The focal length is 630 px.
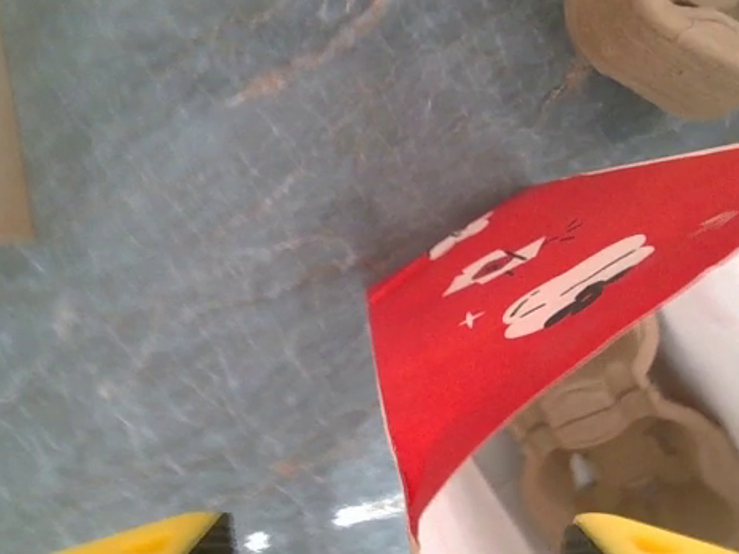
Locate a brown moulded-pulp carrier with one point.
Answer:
(637,459)

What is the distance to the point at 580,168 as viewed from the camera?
1.125 ft

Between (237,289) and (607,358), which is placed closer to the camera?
(607,358)

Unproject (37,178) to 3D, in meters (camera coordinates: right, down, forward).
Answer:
(-0.172, -0.051, 0.333)

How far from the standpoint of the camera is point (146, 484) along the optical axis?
0.350m

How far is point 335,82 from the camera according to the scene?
1.096 ft

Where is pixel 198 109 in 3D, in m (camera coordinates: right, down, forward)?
(-0.088, -0.087, 0.333)

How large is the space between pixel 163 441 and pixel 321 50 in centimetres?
22.8

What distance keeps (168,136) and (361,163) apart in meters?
0.101

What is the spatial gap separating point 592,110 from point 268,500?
0.281m

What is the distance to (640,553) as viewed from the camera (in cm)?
7.3

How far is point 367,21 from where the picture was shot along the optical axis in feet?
1.089

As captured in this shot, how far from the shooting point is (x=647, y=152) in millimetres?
343

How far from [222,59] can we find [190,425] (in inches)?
7.73

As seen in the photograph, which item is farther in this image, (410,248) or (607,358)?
(410,248)

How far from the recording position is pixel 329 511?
0.355 metres

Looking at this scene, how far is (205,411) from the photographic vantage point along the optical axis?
1.139ft
